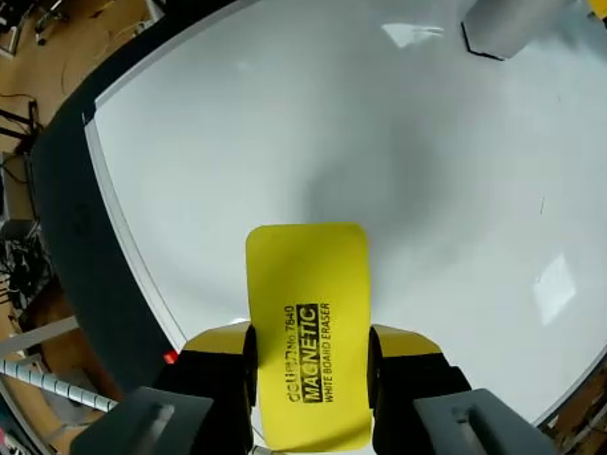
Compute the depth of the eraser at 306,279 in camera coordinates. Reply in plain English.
The camera is 0.102 m from the eraser at 306,279.
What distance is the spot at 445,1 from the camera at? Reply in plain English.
Close to 0.185 m.
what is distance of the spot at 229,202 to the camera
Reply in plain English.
It's about 0.206 m away.
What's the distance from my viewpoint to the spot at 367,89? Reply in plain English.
Around 0.196 m.
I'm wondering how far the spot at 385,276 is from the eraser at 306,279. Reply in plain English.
0.115 m or so.
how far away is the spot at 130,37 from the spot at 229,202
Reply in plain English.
Roughly 1.476 m in a straight line.
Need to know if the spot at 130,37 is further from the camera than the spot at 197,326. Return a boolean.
True
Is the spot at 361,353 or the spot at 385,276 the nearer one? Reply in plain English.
That would be the spot at 361,353.
